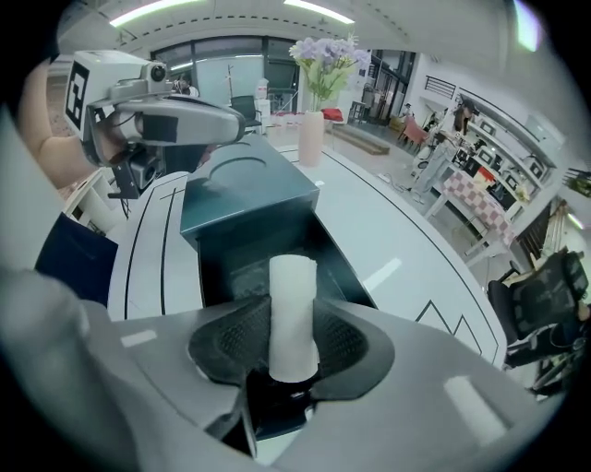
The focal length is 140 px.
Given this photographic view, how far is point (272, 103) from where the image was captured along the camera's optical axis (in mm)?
3148

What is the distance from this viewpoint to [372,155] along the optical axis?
8.895 feet

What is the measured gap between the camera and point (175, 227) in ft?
0.65

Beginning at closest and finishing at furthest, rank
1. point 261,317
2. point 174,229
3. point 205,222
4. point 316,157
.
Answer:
point 261,317 → point 205,222 → point 174,229 → point 316,157

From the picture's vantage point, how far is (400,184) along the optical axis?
1.96 metres

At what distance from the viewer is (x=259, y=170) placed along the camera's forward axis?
0.18 metres

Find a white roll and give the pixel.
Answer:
[293, 295]

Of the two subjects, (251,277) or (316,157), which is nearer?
(251,277)

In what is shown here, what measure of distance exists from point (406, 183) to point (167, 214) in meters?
3.00

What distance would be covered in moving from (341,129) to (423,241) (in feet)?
14.76

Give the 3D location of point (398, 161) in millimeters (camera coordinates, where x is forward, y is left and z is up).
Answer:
(2648, -2457, 1648)

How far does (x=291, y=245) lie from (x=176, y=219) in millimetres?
215

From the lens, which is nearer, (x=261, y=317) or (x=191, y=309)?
(x=261, y=317)

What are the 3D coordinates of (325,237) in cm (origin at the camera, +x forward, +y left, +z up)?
(15.0, -3.4, -0.7)

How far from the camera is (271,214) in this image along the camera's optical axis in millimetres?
147

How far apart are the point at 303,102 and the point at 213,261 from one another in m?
4.67

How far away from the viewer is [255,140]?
262 millimetres

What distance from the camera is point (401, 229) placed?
22.3 cm
